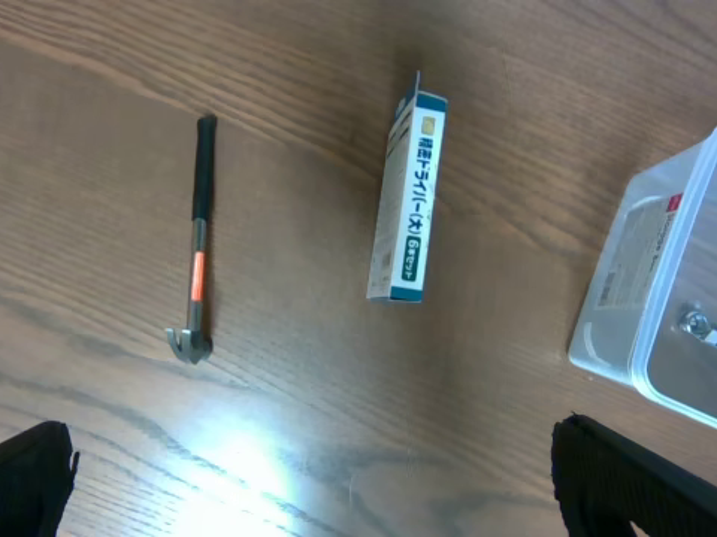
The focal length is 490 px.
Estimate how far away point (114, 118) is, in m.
0.381
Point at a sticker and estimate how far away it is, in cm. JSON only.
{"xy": [650, 218], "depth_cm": 33.9}
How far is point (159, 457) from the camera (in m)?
0.360
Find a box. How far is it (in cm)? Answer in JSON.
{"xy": [416, 140], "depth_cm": 30.7}
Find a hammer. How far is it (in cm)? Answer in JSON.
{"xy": [188, 343], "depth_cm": 32.2}
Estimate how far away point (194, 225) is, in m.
0.356
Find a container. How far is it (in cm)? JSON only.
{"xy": [693, 276], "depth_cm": 38.4}
